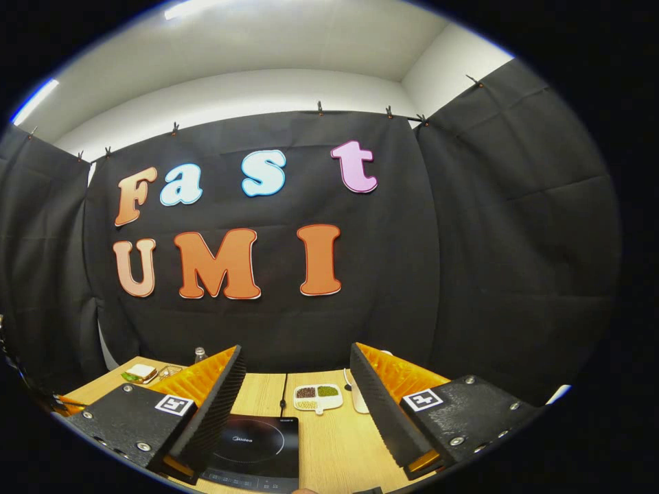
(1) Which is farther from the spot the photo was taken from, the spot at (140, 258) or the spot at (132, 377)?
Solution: spot at (140, 258)
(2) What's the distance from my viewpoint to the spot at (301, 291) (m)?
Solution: 0.780
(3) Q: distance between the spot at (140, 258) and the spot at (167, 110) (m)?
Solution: 1.078
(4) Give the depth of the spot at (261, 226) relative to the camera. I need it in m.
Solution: 0.775
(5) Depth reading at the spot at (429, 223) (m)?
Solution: 0.887
